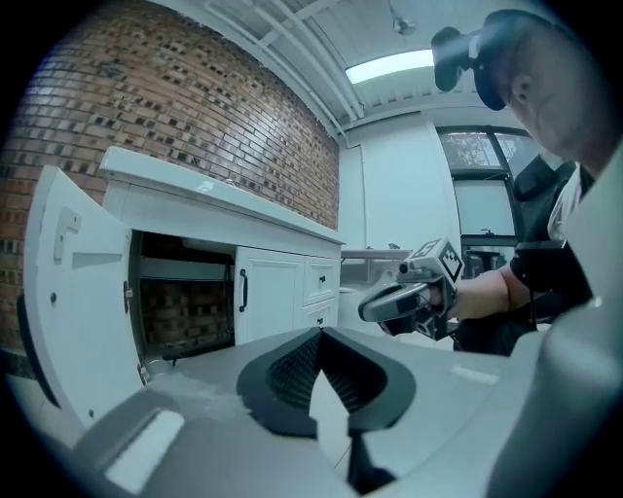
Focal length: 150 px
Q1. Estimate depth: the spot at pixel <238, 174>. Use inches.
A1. Approximately 32.4in.

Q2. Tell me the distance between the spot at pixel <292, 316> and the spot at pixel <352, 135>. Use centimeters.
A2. About 271.0cm, straight-line.

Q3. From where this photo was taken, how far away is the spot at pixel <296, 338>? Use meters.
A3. That's 0.083m.

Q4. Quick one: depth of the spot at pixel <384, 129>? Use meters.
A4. Its depth is about 1.723m.

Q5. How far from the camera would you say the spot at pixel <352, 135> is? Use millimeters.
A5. The depth is 2019mm.

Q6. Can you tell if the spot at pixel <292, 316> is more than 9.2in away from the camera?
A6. Yes.

